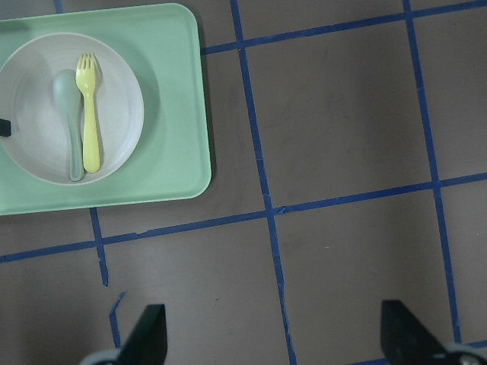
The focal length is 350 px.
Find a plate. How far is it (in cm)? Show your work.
Position in the image: (38, 144)
Edges: (71, 33), (71, 184)
Span in the image = 184 − 33 = 151 px
Real span ≈ 20.2 cm
Distance = focal length × real span / span in the image = 350 × 20.2 / 151 = 46.8 cm
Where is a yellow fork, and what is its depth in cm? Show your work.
Position in the image: (85, 68)
Edges: (84, 53), (90, 172)
Span in the image = √((90 − 84)² + (172 − 53)²) = 119 px
Real span ≈ 16.3 cm
Distance = focal length × real span / span in the image = 350 × 16.3 / 119 = 47.9 cm
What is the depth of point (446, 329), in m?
0.502
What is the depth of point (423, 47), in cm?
48.7
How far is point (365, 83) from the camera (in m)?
0.489
